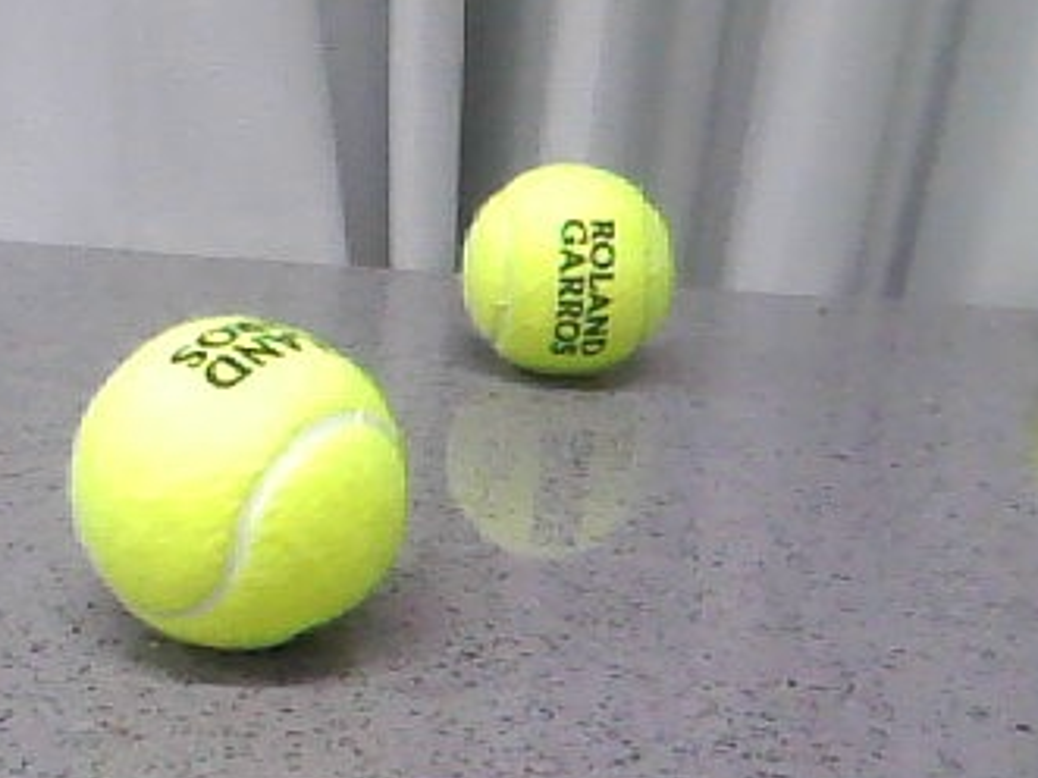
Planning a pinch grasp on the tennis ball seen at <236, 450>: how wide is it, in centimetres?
It measures about 6.6 cm.
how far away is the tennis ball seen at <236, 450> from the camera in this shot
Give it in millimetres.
Around 285 mm.
